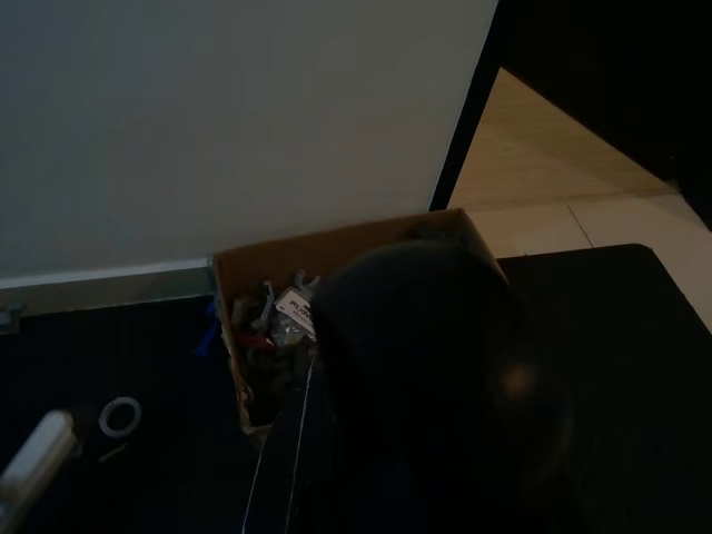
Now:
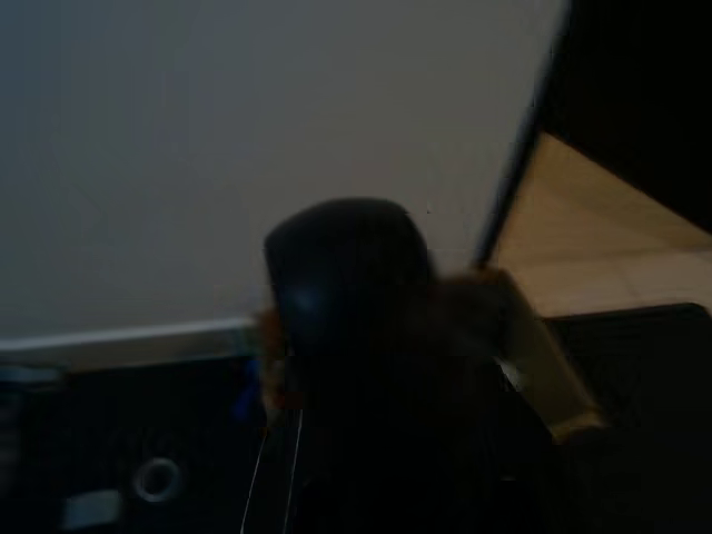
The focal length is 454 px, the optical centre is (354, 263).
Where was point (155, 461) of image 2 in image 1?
[118, 400]
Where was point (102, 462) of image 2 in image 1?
[64, 401]
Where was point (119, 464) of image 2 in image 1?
[81, 403]
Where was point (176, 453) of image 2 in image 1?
[138, 391]
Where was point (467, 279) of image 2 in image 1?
[424, 220]
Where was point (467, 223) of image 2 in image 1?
[423, 162]
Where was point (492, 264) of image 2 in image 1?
[449, 205]
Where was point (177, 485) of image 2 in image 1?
[140, 421]
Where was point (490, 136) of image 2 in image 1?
[443, 70]
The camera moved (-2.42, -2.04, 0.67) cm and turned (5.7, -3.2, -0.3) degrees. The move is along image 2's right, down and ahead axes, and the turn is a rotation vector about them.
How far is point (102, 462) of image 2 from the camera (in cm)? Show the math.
In image 1: (64, 401)
Lens distortion: small
With the camera's turn undone = (64, 401) rotated by (-5.7, 3.2, 0.3) degrees = (88, 445)
Disparity in y = 445 - 462 = -17 px
Pixels from centre = 445 - 263 = 182 px
Depth = (focal length * move down - pixels from centre * move ahead) / disparity = (454 * (-2.04) - 182 * 0.67) / (-17) = (-926.16 - 121.94) / (-17) = -1048.1 / (-17) = 61.7 cm
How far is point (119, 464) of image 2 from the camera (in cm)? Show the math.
In image 1: (81, 403)
Lens distortion: small
With the camera's turn undone = (81, 403) rotated by (-5.7, 3.2, 0.3) degrees = (105, 447)
Disparity in y = 447 - 464 = -17 px
Pixels from centre = 447 - 263 = 184 px
Depth = (focal length * move down - pixels from centre * move ahead) / disparity = (454 * (-2.04) - 184 * 0.67) / (-17) = (-926.16 - 123.28) / (-17) = -1049.44 / (-17) = 61.7 cm
